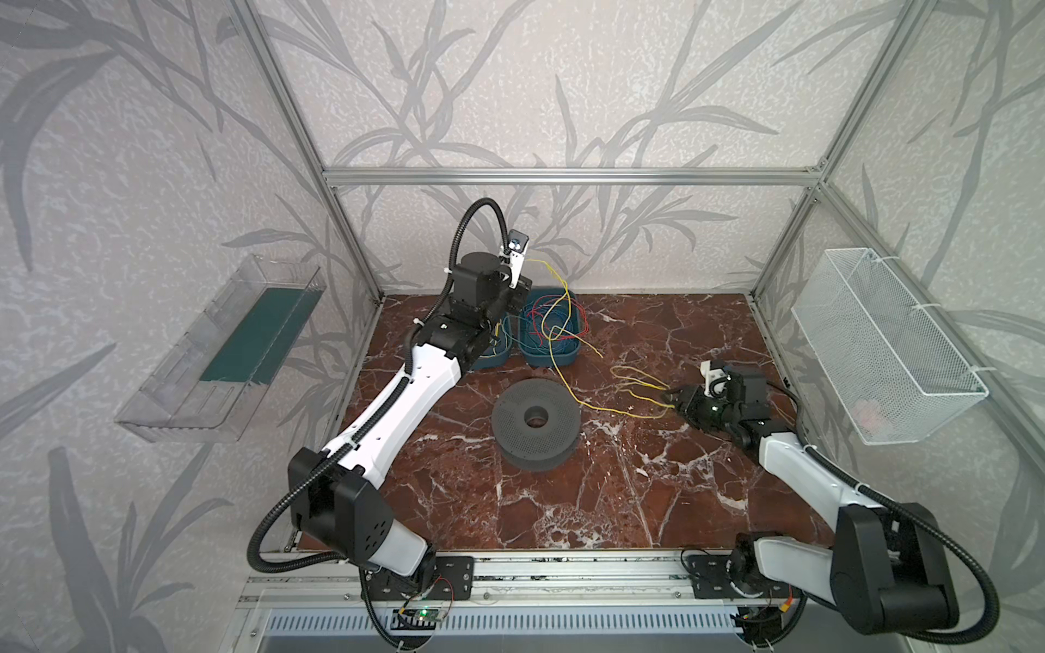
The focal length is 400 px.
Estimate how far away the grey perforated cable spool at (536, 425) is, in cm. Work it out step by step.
Endpoints: (493, 425), (579, 425)
Real size: about 19.1 cm
Size in pixels = 579 - 493 = 86 px
Distance = focal length * real size / size in pixels = 400 * 19.1 / 86 = 88.8 cm
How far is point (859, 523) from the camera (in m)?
0.427
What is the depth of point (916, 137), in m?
0.748
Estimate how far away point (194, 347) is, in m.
0.641
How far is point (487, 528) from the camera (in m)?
0.812
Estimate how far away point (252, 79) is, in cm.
76.7
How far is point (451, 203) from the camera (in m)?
1.042
